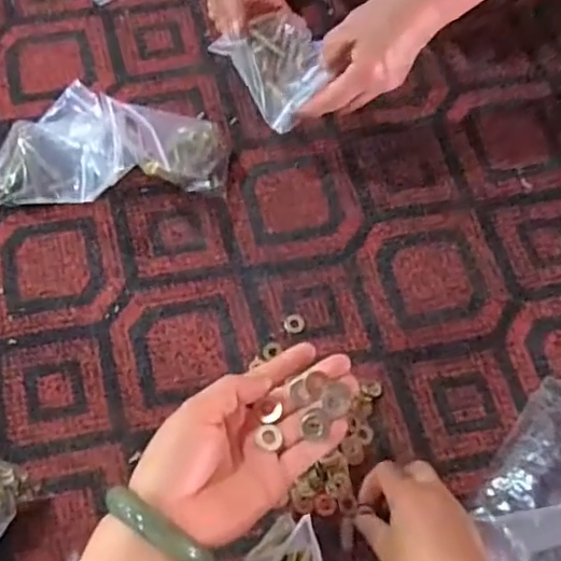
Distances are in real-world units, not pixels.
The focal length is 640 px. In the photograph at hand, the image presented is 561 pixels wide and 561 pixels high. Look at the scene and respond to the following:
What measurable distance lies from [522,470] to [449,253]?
7.93 inches

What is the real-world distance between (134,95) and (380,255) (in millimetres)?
295

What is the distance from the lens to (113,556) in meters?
0.319

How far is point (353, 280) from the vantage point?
0.582m

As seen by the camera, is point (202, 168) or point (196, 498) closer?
point (196, 498)

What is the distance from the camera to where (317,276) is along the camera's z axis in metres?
0.581

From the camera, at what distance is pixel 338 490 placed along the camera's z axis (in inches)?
19.94

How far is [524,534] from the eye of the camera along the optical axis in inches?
18.70

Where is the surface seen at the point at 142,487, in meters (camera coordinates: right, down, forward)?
(-0.074, 0.111, 0.333)

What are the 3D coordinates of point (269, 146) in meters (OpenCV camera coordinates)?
(-0.012, -0.132, 0.636)

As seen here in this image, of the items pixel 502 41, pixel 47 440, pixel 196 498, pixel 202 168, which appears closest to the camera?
pixel 196 498

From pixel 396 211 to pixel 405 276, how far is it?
6.7 centimetres

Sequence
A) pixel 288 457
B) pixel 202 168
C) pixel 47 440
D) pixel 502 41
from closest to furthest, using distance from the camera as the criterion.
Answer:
pixel 288 457
pixel 47 440
pixel 202 168
pixel 502 41

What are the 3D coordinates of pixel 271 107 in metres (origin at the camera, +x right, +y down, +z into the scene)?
(-0.009, -0.157, 0.583)

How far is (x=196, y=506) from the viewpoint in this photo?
1.092 feet

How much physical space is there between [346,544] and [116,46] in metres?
0.538

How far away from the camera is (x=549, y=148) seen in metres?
0.664

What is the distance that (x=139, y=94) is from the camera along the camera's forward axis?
25.25 inches

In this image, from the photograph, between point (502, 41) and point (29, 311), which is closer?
point (29, 311)

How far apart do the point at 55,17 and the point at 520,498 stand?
64.6 cm

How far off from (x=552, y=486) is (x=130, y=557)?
337mm

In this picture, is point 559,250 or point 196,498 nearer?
point 196,498

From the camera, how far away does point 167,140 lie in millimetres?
598
